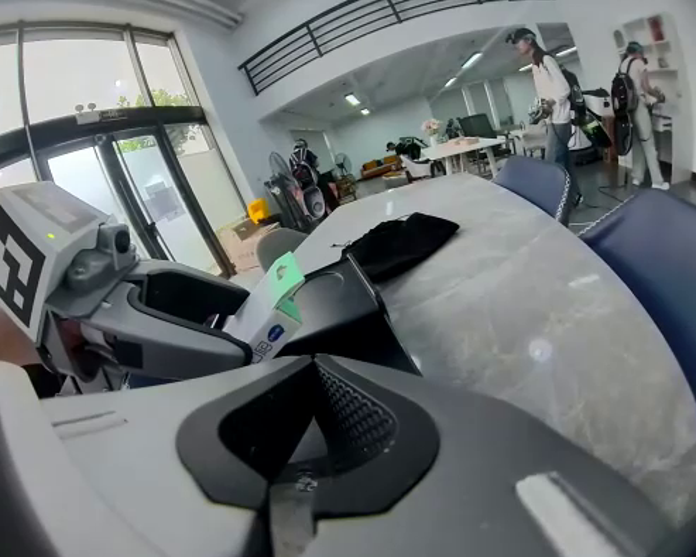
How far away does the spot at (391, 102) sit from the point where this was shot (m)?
4.37 metres
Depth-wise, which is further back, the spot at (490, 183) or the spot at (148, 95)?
the spot at (148, 95)
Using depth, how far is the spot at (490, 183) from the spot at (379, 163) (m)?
5.23 metres
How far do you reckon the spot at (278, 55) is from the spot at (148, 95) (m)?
2.37 metres
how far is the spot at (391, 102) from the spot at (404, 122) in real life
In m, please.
0.61 metres
